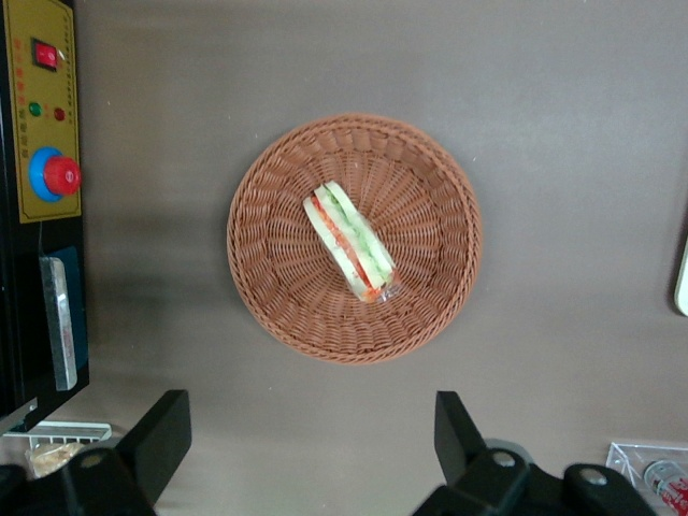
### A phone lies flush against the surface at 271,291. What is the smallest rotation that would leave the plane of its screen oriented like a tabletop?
Around 53°

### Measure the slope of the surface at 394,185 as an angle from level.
Around 3°

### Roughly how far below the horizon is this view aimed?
Around 77°

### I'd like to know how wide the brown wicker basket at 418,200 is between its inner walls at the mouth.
Around 11 inches

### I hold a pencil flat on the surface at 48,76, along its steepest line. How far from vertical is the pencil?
Around 1°

